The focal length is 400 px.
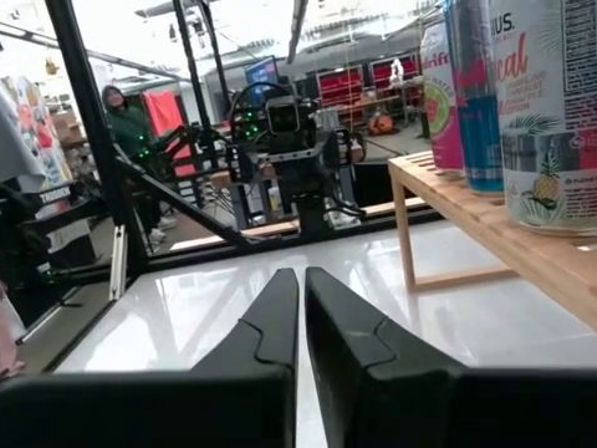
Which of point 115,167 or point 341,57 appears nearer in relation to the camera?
point 115,167

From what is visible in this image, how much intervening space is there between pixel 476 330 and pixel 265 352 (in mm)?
419

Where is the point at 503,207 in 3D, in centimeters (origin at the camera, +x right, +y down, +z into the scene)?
(12.4, -1.0, 25.9)

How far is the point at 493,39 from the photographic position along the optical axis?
20.0 cm

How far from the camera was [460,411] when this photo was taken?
1.59 inches

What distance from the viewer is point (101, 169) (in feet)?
2.443

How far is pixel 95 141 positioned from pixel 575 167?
753 millimetres

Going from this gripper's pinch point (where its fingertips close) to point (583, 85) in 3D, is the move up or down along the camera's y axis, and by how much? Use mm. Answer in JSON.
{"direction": "up", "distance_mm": 75}

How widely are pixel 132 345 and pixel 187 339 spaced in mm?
78

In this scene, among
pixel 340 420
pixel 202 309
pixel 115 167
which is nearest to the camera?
pixel 340 420

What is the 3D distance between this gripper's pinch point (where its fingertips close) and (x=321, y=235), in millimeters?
675

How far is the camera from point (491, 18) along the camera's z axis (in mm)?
196

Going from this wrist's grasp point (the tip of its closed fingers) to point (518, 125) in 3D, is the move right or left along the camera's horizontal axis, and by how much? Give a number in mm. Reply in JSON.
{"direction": "right", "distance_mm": 101}

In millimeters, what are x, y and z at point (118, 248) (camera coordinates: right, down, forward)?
(-344, 46, 745)

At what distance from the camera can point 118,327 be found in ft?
1.910

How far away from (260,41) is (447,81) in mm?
4206

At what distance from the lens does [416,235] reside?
721 millimetres

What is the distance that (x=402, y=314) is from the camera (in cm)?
48.3

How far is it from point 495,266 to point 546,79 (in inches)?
16.08

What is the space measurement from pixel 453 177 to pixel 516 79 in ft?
0.558

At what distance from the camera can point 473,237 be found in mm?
263

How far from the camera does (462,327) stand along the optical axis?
437 mm

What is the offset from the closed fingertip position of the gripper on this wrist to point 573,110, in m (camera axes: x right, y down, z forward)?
(0.114, -0.066, 0.070)

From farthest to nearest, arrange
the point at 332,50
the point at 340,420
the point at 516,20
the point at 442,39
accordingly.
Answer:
the point at 332,50 → the point at 442,39 → the point at 516,20 → the point at 340,420

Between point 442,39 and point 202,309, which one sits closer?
point 442,39

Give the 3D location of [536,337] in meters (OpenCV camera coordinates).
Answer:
(0.224, 0.108, 0.403)
